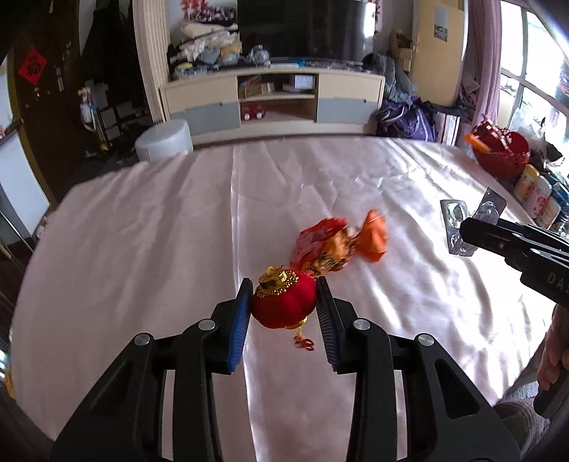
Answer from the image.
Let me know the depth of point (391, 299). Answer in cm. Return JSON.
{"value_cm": 18.4}

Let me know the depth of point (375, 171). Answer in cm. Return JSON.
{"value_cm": 33.8}

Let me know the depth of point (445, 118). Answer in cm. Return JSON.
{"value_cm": 116.8}

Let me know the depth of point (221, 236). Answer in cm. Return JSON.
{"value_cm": 23.7}

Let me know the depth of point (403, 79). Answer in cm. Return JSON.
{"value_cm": 118.4}

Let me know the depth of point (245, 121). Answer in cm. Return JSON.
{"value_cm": 132.7}

